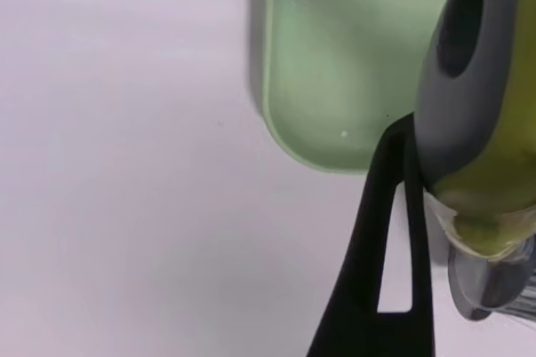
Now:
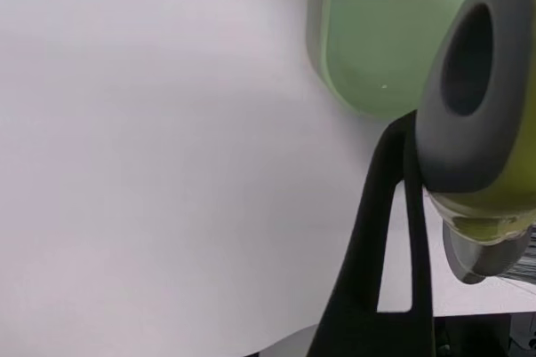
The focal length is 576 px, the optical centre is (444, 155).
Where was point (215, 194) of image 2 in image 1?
[152, 253]
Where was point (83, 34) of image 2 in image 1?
out of view
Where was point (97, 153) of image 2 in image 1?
[9, 211]
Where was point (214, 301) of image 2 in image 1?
out of view
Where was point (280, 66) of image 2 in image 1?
[219, 112]
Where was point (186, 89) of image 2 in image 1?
[108, 140]
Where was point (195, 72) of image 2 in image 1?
[117, 121]
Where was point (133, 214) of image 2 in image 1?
[58, 275]
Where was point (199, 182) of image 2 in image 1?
[132, 241]
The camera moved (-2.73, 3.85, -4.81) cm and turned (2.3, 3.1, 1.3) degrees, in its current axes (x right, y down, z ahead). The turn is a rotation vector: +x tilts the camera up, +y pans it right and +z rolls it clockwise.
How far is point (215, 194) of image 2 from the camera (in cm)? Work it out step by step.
Match in image 1: (152, 253)
Lens distortion: small
With the camera's turn undone = (152, 253) rotated by (-2.3, -3.1, -1.3) degrees = (112, 288)
Disparity in x = 112 - 215 = -103 px
Pixels from centre = 112 - 444 = -332 px
Depth = (focal length * move right - pixels from centre * move ahead) / disparity = (576 * (-2.73) - (-332) * (-4.81)) / (-103) = (-1572.48 - 1596.92) / (-103) = -3169.4 / (-103) = 30.8 cm
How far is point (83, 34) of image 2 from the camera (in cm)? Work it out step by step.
Match in image 1: out of view, so can't triangulate
Depth by eye: about 25.4 cm
